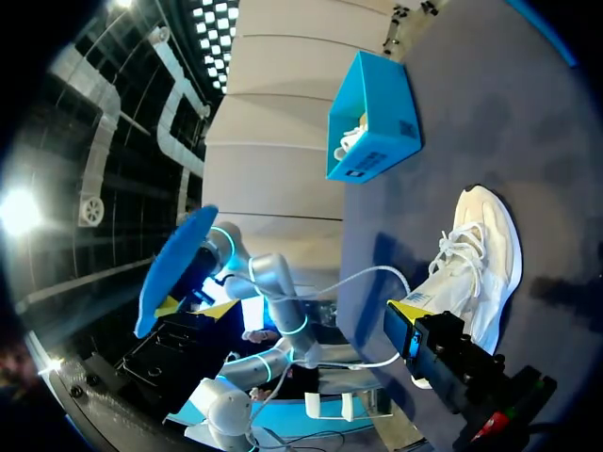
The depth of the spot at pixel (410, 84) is 0.38 m.
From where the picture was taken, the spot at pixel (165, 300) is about 0.20 m away.
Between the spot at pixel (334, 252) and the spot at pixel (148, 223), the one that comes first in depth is the spot at pixel (334, 252).
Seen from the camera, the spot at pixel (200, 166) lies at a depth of 5.44 m.
